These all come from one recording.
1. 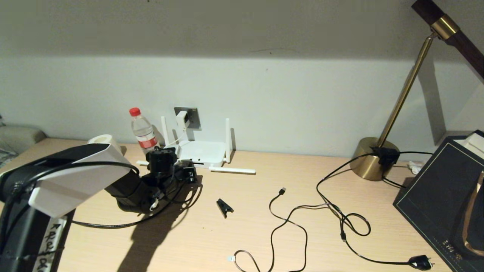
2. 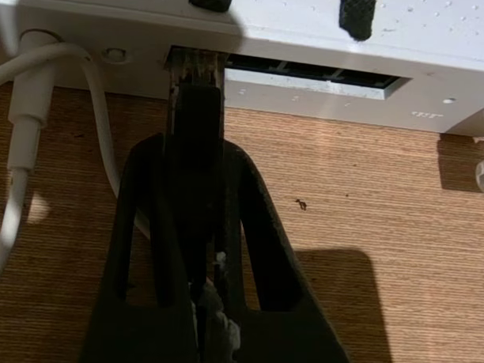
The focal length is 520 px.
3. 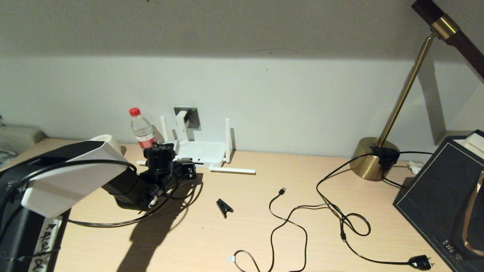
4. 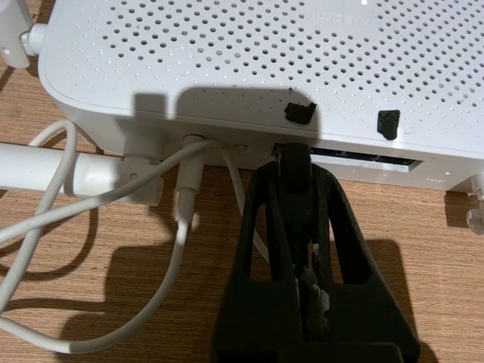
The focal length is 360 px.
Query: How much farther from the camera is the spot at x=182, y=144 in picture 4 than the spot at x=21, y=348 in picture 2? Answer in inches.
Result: 1.0in.
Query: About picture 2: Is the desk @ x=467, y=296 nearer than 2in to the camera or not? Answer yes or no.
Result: No.
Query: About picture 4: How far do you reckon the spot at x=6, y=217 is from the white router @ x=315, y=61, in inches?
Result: About 5.0in.
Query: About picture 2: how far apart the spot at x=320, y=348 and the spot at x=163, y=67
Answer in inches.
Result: About 2.7in.
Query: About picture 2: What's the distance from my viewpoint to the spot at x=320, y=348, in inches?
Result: About 3.1in.
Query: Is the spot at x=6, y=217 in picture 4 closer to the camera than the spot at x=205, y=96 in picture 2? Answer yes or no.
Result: No.
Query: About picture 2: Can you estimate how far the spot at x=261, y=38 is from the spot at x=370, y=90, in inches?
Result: About 1.5in.
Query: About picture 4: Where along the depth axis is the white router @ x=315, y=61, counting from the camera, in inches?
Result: About 4.9in.
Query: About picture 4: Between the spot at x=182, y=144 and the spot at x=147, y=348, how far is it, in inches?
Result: About 2.8in.
